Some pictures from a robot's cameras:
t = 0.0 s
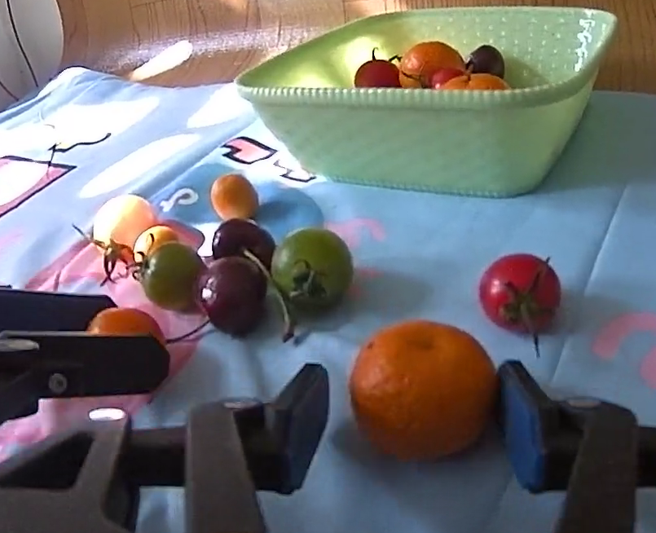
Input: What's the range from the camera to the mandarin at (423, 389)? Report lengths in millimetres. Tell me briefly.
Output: I'd say 139 mm.
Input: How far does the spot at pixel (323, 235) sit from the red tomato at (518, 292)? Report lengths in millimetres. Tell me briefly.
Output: approx 72 mm
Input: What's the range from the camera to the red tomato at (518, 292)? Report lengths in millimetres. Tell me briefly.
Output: It's 172 mm away.
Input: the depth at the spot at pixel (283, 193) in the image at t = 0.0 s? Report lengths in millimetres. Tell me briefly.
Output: I'd estimate 294 mm.
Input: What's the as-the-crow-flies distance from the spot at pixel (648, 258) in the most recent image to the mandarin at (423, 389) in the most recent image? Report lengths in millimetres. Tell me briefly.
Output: It's about 112 mm.
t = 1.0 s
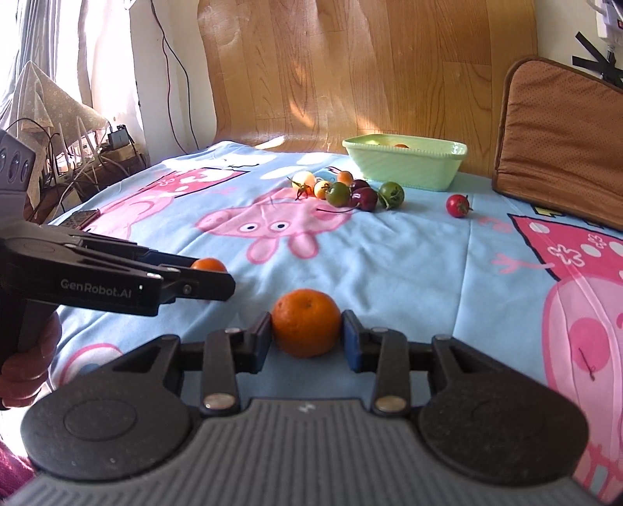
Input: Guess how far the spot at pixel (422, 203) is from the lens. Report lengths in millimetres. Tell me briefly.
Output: It's 306 mm away.
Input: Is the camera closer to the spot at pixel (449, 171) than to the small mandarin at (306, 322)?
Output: no
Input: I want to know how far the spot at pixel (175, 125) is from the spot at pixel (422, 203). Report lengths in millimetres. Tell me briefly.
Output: Roughly 777 mm in a straight line.
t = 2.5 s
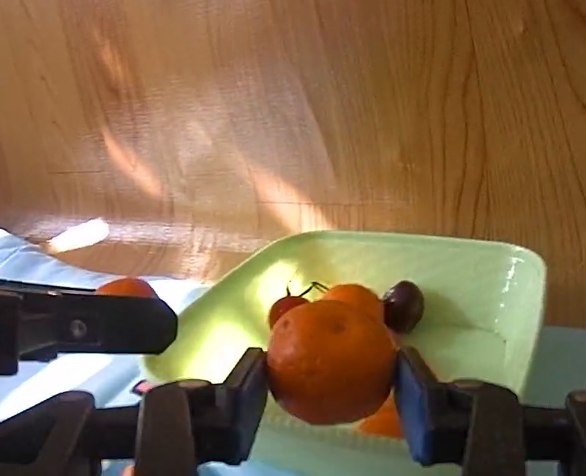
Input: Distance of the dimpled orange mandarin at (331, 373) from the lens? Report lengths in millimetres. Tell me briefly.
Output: I'd estimate 131 mm.
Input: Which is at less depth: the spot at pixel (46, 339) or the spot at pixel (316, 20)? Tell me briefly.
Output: The closer one is the spot at pixel (46, 339).
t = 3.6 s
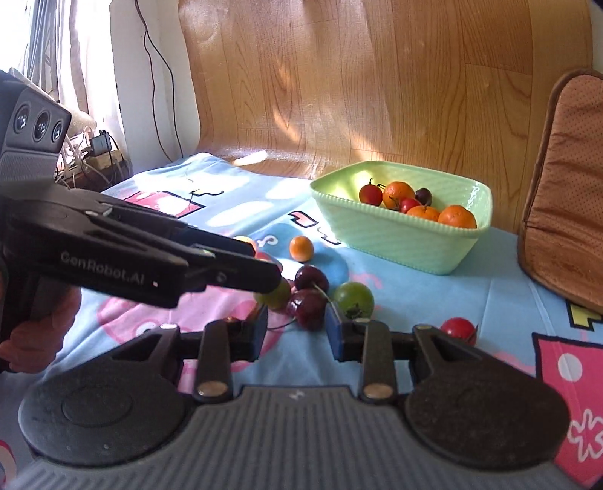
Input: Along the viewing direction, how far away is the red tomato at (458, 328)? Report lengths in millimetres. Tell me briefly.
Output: It's roughly 142 mm from the lens.
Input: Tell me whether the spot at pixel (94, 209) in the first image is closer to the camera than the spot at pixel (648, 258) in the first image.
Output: no
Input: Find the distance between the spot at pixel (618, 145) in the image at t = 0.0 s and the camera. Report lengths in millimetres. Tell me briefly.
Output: Looks like 273 mm.
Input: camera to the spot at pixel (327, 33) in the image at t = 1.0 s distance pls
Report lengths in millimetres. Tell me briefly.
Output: Roughly 460 mm from the viewpoint.
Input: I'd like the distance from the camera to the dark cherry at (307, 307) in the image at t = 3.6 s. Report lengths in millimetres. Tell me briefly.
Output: Its depth is about 177 mm.
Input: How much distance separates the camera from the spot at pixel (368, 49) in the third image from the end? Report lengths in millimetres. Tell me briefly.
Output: Depth: 436 mm.
